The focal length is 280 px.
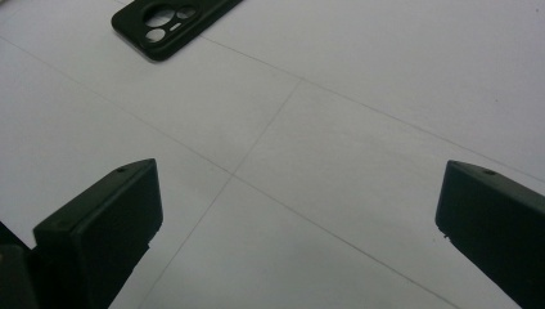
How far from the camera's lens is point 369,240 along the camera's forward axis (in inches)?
6.44

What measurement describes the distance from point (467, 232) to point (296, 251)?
0.330ft

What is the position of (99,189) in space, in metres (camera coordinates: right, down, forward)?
(-0.044, 0.009, 0.072)

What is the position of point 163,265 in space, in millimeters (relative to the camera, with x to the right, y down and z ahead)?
(-66, 68, 169)

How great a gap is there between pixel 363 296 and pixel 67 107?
10.17 inches

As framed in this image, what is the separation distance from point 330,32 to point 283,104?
0.08 m

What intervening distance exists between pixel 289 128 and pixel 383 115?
2.63 inches

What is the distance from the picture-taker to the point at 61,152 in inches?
8.27

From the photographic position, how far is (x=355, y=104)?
20.3cm

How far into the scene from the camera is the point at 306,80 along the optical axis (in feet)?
0.71

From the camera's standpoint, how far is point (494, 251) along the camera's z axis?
0.239 ft

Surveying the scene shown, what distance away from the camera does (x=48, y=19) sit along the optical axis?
0.28 metres

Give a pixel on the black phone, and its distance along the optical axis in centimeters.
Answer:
(167, 21), 25.5 centimeters

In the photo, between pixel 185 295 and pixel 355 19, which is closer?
pixel 185 295

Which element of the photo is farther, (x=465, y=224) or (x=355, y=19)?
(x=355, y=19)

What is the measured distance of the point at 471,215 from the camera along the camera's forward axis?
0.260 feet

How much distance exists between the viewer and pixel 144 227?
8.1 cm

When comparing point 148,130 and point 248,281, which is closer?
point 248,281
